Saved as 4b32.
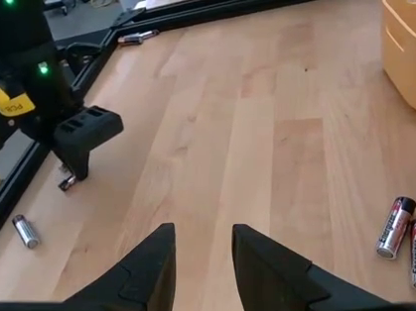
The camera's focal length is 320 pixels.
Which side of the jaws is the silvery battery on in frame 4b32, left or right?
right
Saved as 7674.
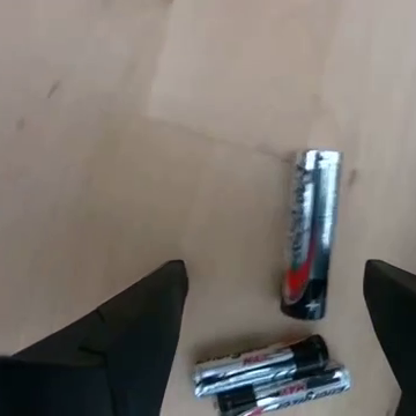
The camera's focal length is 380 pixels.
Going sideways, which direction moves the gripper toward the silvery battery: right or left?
right
